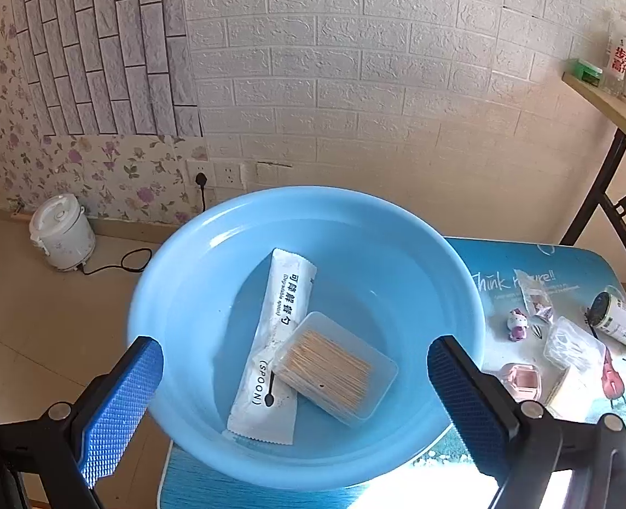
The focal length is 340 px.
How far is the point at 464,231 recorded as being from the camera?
94.1 cm

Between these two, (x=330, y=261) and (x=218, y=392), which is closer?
(x=218, y=392)

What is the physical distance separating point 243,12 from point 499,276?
0.70 metres

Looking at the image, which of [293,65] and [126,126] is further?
[126,126]

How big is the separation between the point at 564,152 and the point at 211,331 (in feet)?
3.05

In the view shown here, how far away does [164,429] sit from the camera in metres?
0.16

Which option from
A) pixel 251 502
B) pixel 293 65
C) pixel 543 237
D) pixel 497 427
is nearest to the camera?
pixel 497 427

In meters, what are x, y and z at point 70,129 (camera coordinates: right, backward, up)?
(-0.799, -0.844, 0.411)

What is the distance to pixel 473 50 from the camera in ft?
1.88

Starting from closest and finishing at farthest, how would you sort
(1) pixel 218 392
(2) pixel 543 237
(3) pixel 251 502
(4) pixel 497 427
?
1. (4) pixel 497 427
2. (3) pixel 251 502
3. (1) pixel 218 392
4. (2) pixel 543 237

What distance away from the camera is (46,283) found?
1.02 meters

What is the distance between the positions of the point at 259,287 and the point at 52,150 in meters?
1.14

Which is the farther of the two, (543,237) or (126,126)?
(543,237)

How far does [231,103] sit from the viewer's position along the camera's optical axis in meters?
0.76

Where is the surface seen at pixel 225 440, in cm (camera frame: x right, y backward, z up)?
(-4.9, -17.0, -10.9)

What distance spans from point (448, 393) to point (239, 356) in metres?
0.23

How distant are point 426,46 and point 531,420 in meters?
0.74

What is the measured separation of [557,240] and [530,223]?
14.9 cm

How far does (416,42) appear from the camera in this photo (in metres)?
0.59

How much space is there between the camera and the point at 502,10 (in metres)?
0.49

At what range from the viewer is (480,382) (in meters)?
0.08

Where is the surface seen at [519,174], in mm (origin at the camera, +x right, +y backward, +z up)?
(559, -767, 210)

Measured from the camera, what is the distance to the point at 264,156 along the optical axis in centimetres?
86.2
